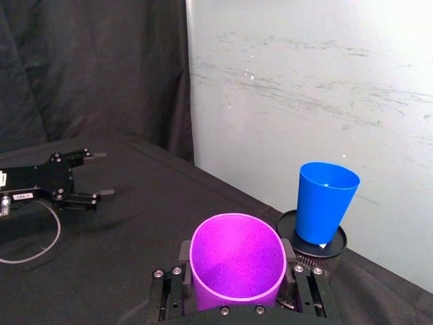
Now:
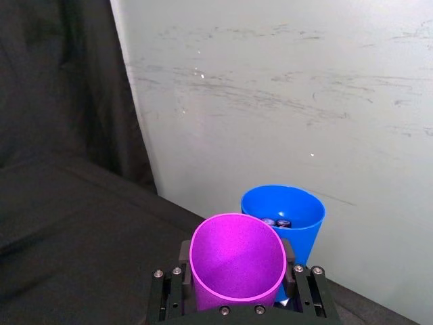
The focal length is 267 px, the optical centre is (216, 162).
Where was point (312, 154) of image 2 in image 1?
[343, 155]
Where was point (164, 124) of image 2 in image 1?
[209, 116]
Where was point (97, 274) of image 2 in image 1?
[166, 222]
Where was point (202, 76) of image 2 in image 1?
[252, 77]
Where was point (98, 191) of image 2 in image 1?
[158, 164]
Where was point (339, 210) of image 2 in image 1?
[362, 207]
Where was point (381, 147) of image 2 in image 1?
[408, 154]
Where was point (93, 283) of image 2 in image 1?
[165, 228]
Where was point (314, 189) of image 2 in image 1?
hidden
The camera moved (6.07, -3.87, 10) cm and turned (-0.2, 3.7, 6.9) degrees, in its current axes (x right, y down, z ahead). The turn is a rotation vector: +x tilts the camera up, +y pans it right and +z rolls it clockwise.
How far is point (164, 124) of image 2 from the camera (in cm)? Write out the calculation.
Match in image 1: (209, 116)
Lens distortion: small
Corrected for the turn = (209, 116) rotated by (0.2, -3.7, -6.9) degrees = (186, 117)
Disparity in x = 186 − 164 = 22 px
Pixels from centre = 186 − 216 = -30 px
Depth = (focal length × move right − pixels from centre × move ahead) / disparity = (267 × 6.07 − (-30) × 10) / 22 = (1620.69 − (-300)) / 22 = 1920.69 / 22 = 87.3 cm
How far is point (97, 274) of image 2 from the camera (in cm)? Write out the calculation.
Match in image 1: (166, 222)
Lens distortion: small
Corrected for the turn = (166, 222) rotated by (0.2, -3.7, -6.9) degrees = (156, 229)
Disparity in x = 156 − 97 = 59 px
Pixels from centre = 156 − 216 = -60 px
Depth = (focal length × move right − pixels from centre × move ahead) / disparity = (267 × 6.07 − (-60) × 10) / 59 = (1620.69 − (-600)) / 59 = 2220.69 / 59 = 37.6 cm
